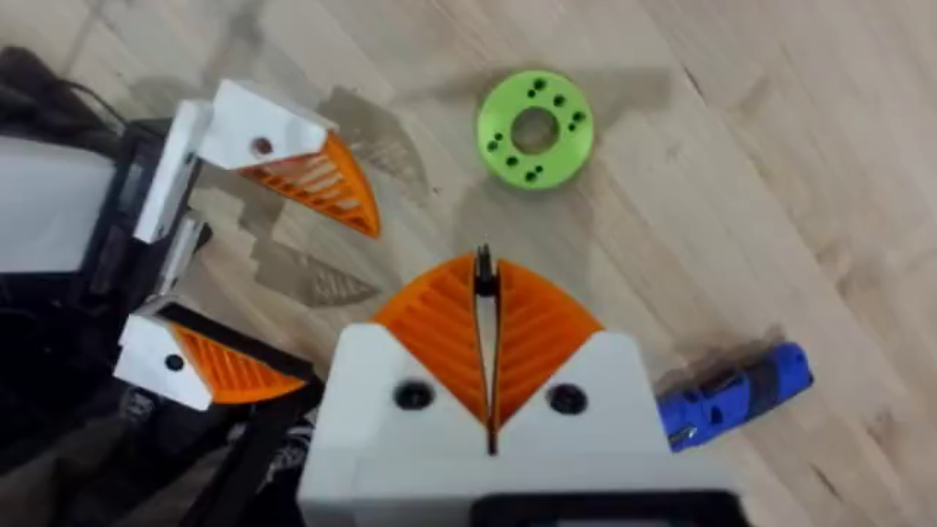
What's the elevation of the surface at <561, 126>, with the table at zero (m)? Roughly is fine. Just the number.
0.02

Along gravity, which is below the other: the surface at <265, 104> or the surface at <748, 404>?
surface at <748, 404>

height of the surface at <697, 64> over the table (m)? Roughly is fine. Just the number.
0.00

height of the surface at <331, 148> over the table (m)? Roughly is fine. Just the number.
0.17

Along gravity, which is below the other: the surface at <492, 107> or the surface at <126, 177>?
surface at <492, 107>

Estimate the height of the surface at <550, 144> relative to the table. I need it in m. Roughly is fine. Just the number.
0.00

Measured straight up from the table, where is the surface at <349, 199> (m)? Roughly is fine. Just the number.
0.16

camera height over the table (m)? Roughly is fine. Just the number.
0.44

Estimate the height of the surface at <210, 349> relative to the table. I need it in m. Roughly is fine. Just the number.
0.17

